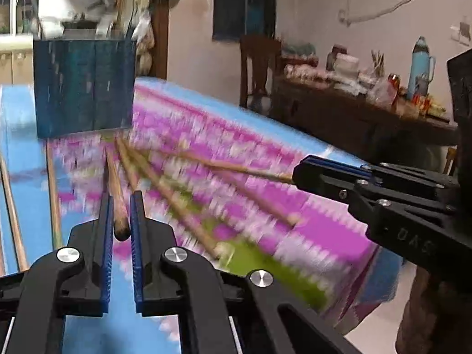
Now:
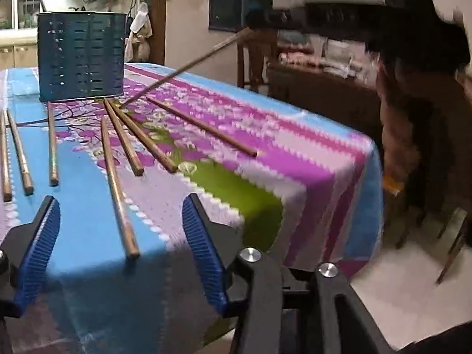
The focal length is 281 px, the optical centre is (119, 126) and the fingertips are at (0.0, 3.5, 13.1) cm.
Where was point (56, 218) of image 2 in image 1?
out of view
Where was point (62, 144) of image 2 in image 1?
[66, 214]
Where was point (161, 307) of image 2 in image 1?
out of view
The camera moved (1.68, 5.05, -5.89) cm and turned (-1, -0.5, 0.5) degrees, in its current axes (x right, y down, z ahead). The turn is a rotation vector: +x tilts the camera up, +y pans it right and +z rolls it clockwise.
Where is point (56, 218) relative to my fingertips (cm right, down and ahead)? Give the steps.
In image 1: out of view, so can't triangulate
Depth by eye ≈ 11.3 cm
Right of the camera ≈ -2.7 cm
Down from the camera ≈ 3.9 cm
From the fingertips = (right, down, depth) - fingertips = (-2.7, 3.9, 11.3) - (0.0, 3.5, 13.1) = (-2.7, 0.4, -1.8) cm
Would closing now pinch that exact spot? maybe
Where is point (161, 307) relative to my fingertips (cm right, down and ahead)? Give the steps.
In image 1: out of view, so can't triangulate
Depth by eye ≈ 14.7 cm
Right of the camera ≈ 2.6 cm
Down from the camera ≈ 11.2 cm
From the fingertips = (right, down, depth) - fingertips = (2.6, 11.2, 14.7) - (0.0, 3.5, 13.1) = (2.6, 7.7, 1.6) cm
Would closing now pinch that exact spot? no
